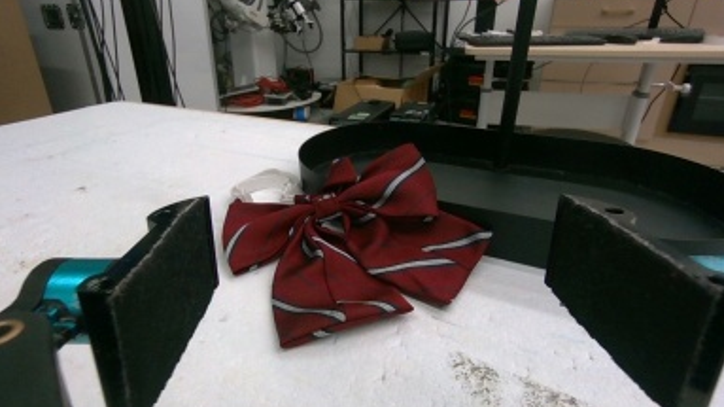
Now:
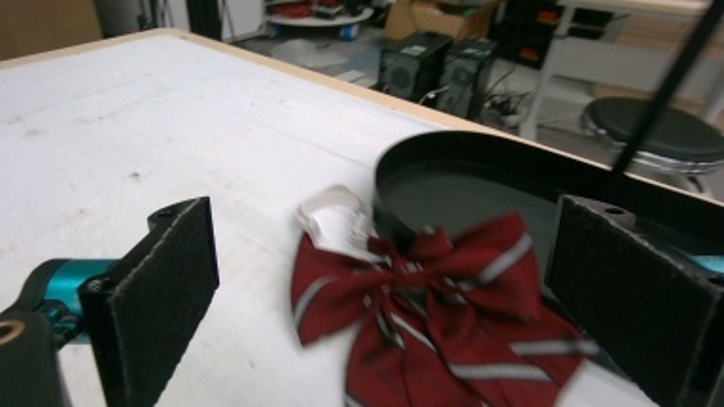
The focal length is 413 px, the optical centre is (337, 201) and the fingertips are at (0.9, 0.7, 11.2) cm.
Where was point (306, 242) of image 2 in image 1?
[236, 202]
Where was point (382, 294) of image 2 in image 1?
[304, 223]
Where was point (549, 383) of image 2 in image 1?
[453, 265]
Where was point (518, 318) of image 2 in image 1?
[424, 223]
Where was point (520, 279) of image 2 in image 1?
[417, 188]
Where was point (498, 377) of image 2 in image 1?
[408, 267]
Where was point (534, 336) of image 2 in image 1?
[441, 239]
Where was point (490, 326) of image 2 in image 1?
[402, 237]
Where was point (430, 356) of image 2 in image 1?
[348, 263]
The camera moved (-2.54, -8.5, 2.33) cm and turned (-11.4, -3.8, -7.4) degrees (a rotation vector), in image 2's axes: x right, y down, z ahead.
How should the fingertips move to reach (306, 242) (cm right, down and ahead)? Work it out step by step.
Same point in image 1: (236, 202)
Lens distortion: small
Corrected for the turn = (236, 202) rotated by (11.4, 3.8, 7.4) degrees = (269, 108)
Parallax in y = 108 - 242 = -134 px
Pixels from centre = 108 - 201 = -93 px
Depth = (focal length * move down - pixels from centre * move ahead) / parallax = (413 * (-8.5) - (-93) * 2.33) / (-134) = (-3510.5 - (-216.69)) / (-134) = -3293.81 / (-134) = 24.6 cm
Right of the camera = (x - centre x) * depth / focal length = (306 - 337) * 24.6 / 413 = -1.8 cm
Down from the camera = (y - centre y) * depth / focal length = (242 - 201) * 24.6 / 413 = 2.4 cm
Offset = (right, down, depth) - fingertips = (-1.8, 2.4, 24.6) - (0.9, 0.7, 11.2) = (-2.7, 1.7, 13.4) cm
Between the fingers? no
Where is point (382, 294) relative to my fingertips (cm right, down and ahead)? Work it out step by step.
Same point in image 1: (304, 223)
Lens distortion: small
Corrected for the turn = (304, 223) rotated by (11.4, 3.8, 7.4) degrees = (334, 138)
Parallax in y = 138 - 294 = -156 px
Pixels from centre = 138 - 201 = -63 px
Depth = (focal length * move down - pixels from centre * move ahead) / parallax = (413 * (-8.5) - (-63) * 2.33) / (-156) = (-3510.5 - (-146.79)) / (-156) = -3363.71 / (-156) = 21.6 cm
Right of the camera = (x - centre x) * depth / focal length = (382 - 337) * 21.6 / 413 = 2.4 cm
Down from the camera = (y - centre y) * depth / focal length = (294 - 201) * 21.6 / 413 = 4.9 cm
Offset = (right, down, depth) - fingertips = (2.4, 4.9, 21.6) - (0.9, 0.7, 11.2) = (1.5, 4.2, 10.4) cm
Between the fingers? no
